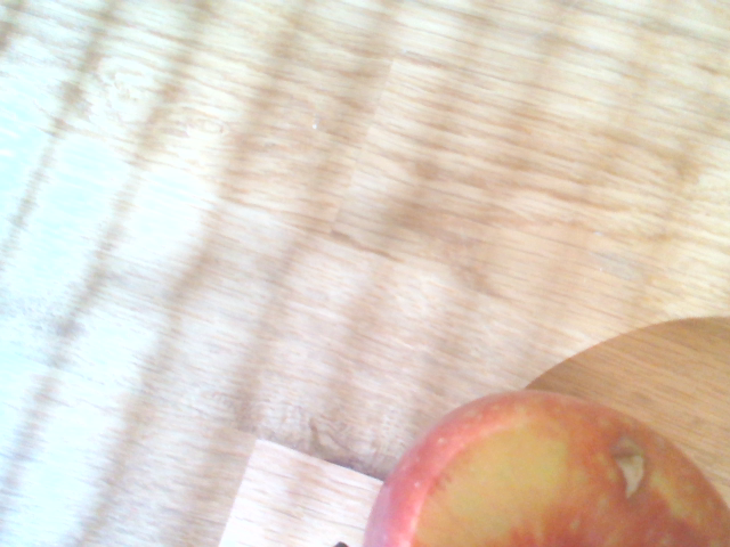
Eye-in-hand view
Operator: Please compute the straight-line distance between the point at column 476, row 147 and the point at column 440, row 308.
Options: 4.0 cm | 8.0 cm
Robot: 4.0 cm
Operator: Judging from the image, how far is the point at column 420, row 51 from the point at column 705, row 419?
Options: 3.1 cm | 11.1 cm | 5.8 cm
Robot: 11.1 cm
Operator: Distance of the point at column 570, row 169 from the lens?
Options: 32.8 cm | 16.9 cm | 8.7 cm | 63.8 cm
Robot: 16.9 cm
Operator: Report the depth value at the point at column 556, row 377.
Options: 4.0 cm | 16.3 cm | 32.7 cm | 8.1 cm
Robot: 16.3 cm
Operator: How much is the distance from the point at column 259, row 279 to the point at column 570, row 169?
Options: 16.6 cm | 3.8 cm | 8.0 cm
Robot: 8.0 cm
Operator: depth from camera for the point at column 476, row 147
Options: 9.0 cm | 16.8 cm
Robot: 16.8 cm
